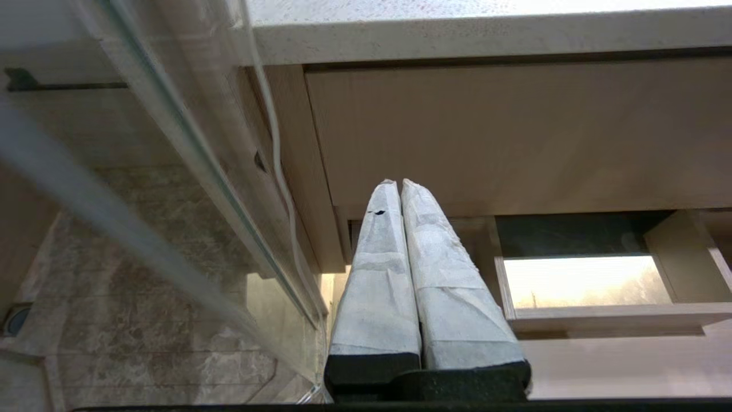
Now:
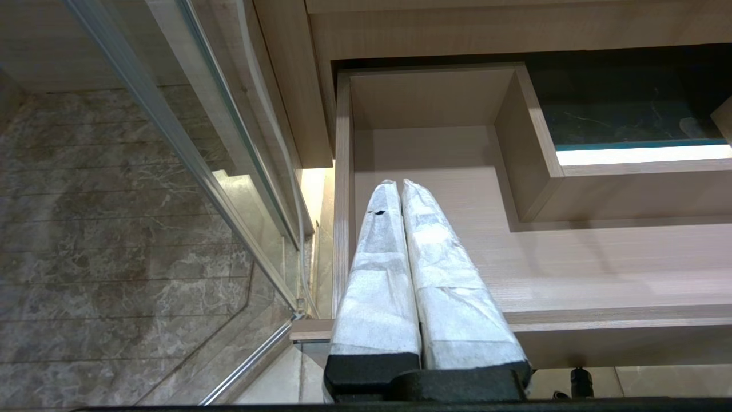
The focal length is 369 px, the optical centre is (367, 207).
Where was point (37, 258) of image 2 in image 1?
[100, 330]
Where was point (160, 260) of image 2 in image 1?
[202, 334]
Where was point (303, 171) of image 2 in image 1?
[322, 275]
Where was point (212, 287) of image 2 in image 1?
[246, 359]
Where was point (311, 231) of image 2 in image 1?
[325, 312]
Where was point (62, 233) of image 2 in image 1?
[119, 307]
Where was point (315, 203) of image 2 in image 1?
[331, 289]
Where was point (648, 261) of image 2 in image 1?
[589, 369]
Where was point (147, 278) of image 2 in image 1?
[192, 350]
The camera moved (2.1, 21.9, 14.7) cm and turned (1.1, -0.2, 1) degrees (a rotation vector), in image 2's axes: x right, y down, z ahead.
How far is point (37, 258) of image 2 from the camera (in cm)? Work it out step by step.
Same point in image 1: (100, 330)
Lens distortion: small
With the camera's turn undone = (100, 330) rotated by (-1.1, 0.2, -1) degrees = (102, 342)
Parallax in y = 342 - 258 = 84 px
Pixels from centre = 342 - 207 = 135 px
Depth = (focal length * move down - pixels from centre * move ahead) / parallax = (369 * 21.9 - 135 * 14.7) / 84 = (8081.1 - 1984.5) / 84 = 6096.6 / 84 = 72.6 cm
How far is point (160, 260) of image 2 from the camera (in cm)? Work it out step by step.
Same point in image 1: (202, 334)
Lens distortion: small
With the camera's turn undone = (202, 334) rotated by (-1.1, 0.2, -1) degrees = (205, 345)
Parallax in y = 345 - 260 = 85 px
Pixels from centre = 345 - 207 = 138 px
Depth = (focal length * move down - pixels from centre * move ahead) / parallax = (369 * 21.9 - 138 * 14.7) / 85 = (8081.1 - 2028.6) / 85 = 6052.5 / 85 = 71.2 cm
